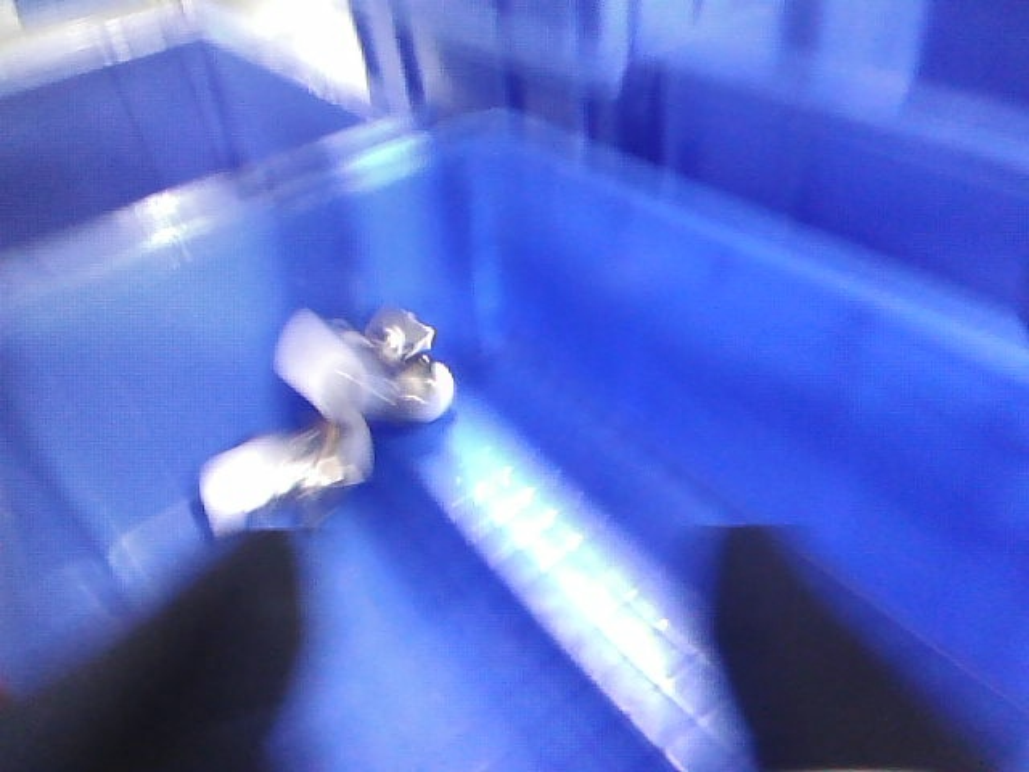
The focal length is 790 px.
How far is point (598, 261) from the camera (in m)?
0.43
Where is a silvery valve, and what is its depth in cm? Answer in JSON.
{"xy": [377, 373], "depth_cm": 45.5}
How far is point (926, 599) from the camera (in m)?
0.34
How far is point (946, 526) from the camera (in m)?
0.32
